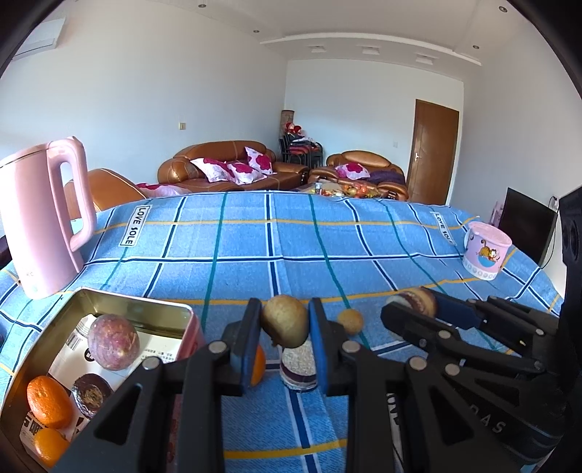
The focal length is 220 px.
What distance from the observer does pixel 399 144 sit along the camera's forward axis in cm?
336.7

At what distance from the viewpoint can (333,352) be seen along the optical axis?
0.076 meters

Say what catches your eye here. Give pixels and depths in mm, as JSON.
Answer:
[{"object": "tablecloth", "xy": [255, 247], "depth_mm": 316}, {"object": "kiwi", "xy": [286, 326], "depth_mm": 103}]

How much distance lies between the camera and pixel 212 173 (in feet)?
6.683

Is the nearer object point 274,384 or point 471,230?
point 274,384

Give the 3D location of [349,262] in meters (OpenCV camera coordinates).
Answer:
(0.094, 0.020, 0.310)

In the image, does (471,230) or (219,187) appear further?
(219,187)

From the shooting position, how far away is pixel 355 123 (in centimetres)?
353.8

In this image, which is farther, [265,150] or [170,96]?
[265,150]

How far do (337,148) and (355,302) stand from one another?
4250mm

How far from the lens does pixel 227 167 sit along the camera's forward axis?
2.269 m

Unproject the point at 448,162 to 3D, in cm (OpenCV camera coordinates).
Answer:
(305.5, -161.9, 308.0)

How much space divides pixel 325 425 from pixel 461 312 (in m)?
0.122

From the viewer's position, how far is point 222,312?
21.8cm

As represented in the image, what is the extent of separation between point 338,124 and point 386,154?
3.484 feet

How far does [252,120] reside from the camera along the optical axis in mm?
3269

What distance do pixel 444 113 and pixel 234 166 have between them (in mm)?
3842

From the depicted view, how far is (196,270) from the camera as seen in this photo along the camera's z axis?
27.2cm
